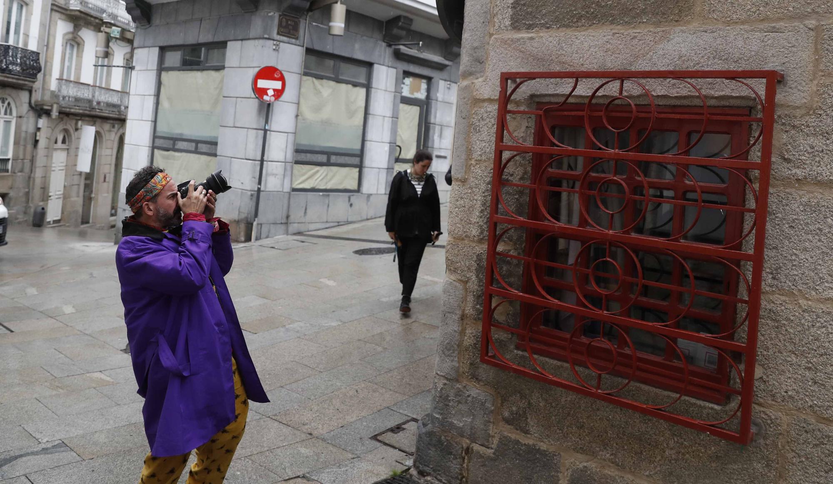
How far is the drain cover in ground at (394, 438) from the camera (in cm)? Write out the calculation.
Edge pixels: (371, 437), (416, 437)
Actual size ~ 28.6 cm
Size in the image = 416 - 371 = 45 px
Focal length ~ 730 px
Distance from the camera = focal length * actual size / size in the image = 730 * 28.6 / 45 = 464.0 cm
